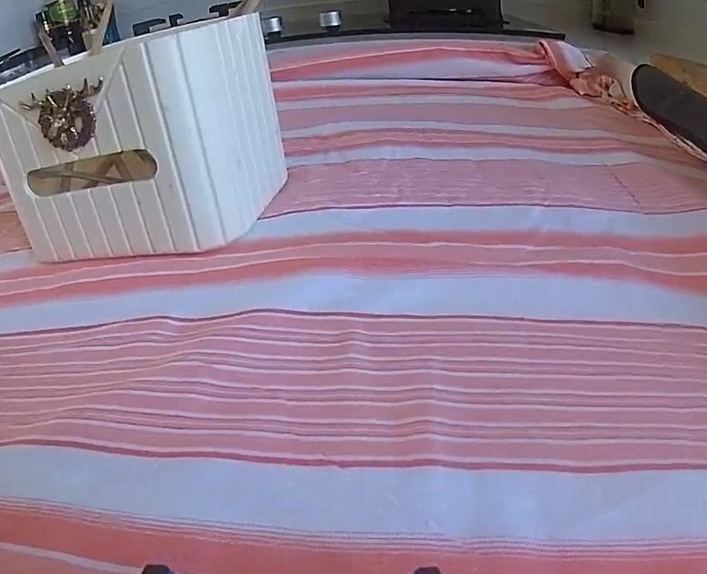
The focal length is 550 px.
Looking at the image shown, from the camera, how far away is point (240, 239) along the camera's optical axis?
12.09 inches

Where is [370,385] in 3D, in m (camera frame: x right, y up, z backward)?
(0.006, -0.035, -0.197)

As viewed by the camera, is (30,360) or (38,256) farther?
(38,256)

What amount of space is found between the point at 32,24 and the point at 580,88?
1093 millimetres

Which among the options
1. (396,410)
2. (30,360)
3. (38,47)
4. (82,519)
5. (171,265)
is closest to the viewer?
(82,519)

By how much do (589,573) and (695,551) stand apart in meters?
0.037

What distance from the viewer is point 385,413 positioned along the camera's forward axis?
18.4 centimetres

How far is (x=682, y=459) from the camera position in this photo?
155 millimetres

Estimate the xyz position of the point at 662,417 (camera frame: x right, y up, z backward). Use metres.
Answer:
(0.112, -0.039, -0.172)

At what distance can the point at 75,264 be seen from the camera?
0.316 m

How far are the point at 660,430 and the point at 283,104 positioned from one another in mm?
512

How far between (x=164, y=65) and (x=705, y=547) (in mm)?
290

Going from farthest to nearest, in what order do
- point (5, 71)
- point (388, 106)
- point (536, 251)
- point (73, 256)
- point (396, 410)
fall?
point (5, 71), point (388, 106), point (73, 256), point (536, 251), point (396, 410)

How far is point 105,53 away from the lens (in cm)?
24.0

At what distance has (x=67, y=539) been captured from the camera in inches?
5.65

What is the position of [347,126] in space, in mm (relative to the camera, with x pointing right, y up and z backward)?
(-2, 145, -478)

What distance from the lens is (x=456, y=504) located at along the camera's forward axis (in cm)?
15.0

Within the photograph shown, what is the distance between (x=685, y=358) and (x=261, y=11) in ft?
3.931

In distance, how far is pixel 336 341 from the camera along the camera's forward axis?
0.220m

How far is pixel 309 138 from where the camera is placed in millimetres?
457

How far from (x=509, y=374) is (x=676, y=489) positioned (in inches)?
2.94

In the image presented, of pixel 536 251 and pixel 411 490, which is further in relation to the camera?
pixel 536 251
